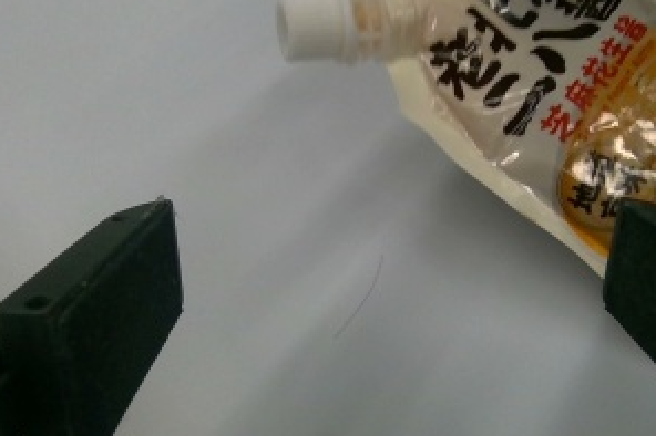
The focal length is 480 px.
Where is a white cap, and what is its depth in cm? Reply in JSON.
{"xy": [318, 32], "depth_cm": 12.3}
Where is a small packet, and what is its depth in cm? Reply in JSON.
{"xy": [579, 89], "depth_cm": 13.1}
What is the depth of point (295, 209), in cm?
17.3
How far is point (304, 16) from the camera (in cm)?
12.2
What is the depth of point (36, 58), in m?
0.232
